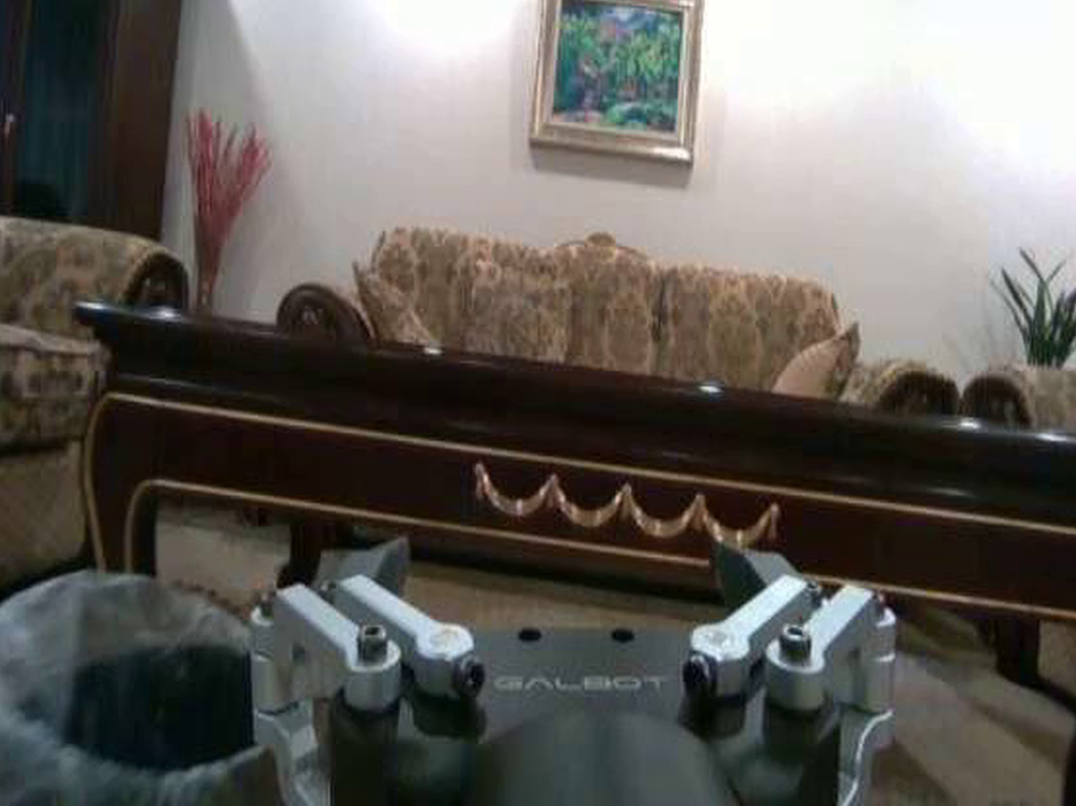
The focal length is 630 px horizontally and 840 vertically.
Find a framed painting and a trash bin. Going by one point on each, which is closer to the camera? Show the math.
Framed painting: pixel (620, 37), depth ≈ 300.7 cm
Trash bin: pixel (105, 684), depth ≈ 53.6 cm
Compare the depths: 53.6 < 300.7
Answer: trash bin
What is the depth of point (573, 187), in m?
3.009
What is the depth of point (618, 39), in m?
3.007
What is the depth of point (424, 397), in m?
0.942
